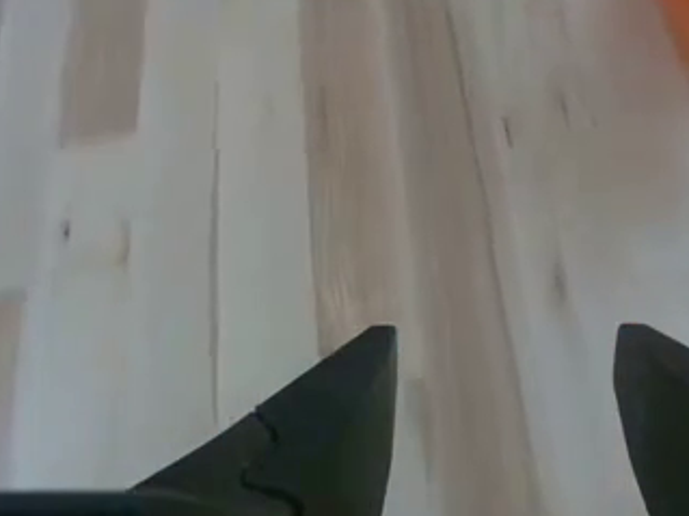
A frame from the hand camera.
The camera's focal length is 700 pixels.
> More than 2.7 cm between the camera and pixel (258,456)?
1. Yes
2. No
1.
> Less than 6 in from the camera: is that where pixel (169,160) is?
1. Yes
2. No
2.
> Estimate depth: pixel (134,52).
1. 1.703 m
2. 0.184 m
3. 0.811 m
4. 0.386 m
4.
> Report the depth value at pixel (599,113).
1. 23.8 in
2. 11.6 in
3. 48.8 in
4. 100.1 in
2.
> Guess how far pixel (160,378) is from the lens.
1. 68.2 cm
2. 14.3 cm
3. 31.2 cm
3.
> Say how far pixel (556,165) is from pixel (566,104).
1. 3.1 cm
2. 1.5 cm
1.
